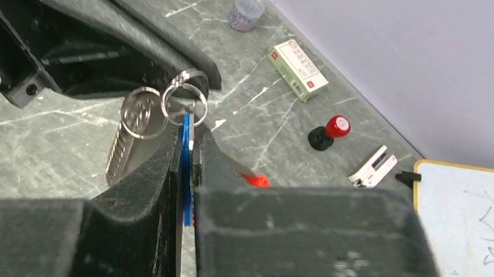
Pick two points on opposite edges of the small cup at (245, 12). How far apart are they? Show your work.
True size ~ 5.2 cm
Edges: (233, 6), (258, 18)
Size in pixels = sqrt((258 - 233)**2 + (18 - 6)**2) = 28 px
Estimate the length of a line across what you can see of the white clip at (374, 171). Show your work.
True size ~ 3.9 cm
Edges: (365, 161), (381, 178)
Size in pixels = sqrt((381 - 365)**2 + (178 - 161)**2) = 23 px
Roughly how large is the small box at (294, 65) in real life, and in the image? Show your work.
True size ~ 11.4 cm
Edges: (278, 45), (316, 93)
Size in pixels = sqrt((316 - 278)**2 + (93 - 45)**2) = 61 px
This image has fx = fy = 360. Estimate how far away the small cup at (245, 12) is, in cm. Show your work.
Distance from the camera = focal length * true size / size in pixels = 360 * 5.2 / 28 = 66.9 cm
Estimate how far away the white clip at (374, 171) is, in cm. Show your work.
Distance from the camera = focal length * true size / size in pixels = 360 * 3.9 / 23 = 61.0 cm
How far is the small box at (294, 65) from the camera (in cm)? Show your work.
Distance from the camera = focal length * true size / size in pixels = 360 * 11.4 / 61 = 67.3 cm
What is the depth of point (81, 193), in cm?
48.7
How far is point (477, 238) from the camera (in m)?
0.557
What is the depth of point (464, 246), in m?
0.554
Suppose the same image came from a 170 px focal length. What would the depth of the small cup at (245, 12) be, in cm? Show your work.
Distance from the camera = focal length * true size / size in pixels = 170 * 5.2 / 28 = 31.6 cm
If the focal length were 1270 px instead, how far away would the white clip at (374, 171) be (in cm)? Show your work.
Distance from the camera = focal length * true size / size in pixels = 1270 * 3.9 / 23 = 215.3 cm
